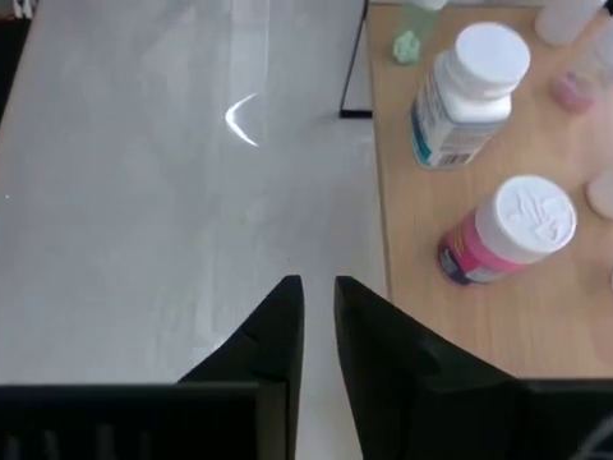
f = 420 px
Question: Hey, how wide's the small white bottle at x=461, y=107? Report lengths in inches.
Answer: About 1.9 inches.

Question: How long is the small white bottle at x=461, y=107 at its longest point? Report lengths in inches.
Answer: About 3.5 inches.

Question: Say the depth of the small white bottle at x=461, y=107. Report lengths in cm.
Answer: About 22.3 centimetres.

